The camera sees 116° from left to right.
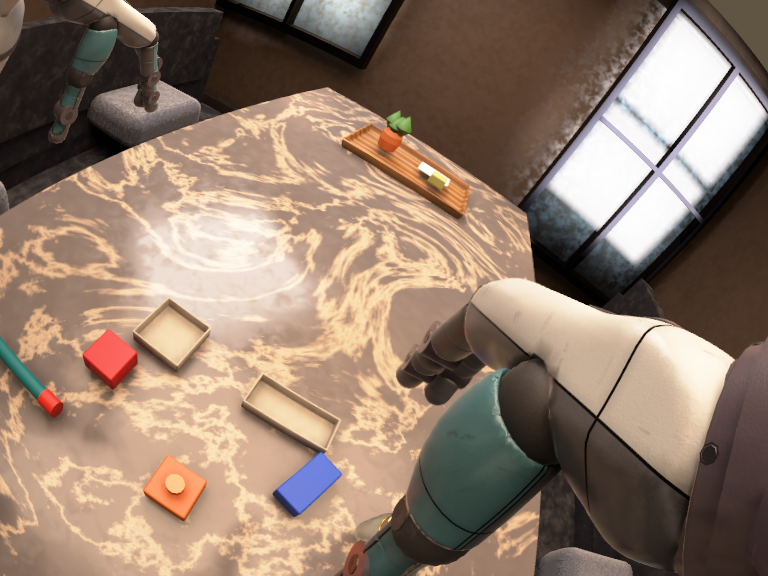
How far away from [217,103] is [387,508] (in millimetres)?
2930

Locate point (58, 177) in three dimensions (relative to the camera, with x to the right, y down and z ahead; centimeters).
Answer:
(-125.8, -42.7, 103.8)

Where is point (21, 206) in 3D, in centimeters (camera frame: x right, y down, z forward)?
(-70.2, -15.8, 48.2)

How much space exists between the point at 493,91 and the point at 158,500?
95.10 inches

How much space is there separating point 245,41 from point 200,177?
215.7 cm

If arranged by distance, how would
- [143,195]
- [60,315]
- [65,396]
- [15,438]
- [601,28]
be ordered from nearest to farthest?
[15,438], [65,396], [60,315], [143,195], [601,28]

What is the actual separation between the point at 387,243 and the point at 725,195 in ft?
7.840

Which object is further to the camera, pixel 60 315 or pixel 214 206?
pixel 214 206

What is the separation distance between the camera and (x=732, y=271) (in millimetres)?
1588

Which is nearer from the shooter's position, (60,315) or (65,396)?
(65,396)

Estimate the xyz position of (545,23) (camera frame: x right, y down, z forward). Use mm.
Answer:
(945, -1547, 1698)

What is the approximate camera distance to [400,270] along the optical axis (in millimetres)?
924

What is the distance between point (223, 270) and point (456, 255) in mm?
692

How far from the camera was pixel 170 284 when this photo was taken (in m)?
0.577

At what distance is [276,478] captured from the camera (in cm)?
45.9

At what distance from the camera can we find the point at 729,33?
1251mm

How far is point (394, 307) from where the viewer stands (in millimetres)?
820

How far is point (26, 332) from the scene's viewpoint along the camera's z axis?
378 millimetres

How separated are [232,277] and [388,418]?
0.376 metres

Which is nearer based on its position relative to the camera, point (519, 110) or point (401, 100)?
point (519, 110)

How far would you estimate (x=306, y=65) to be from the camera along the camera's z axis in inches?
87.97

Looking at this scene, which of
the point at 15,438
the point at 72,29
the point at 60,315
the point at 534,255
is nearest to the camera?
the point at 15,438

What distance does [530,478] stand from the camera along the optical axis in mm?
84
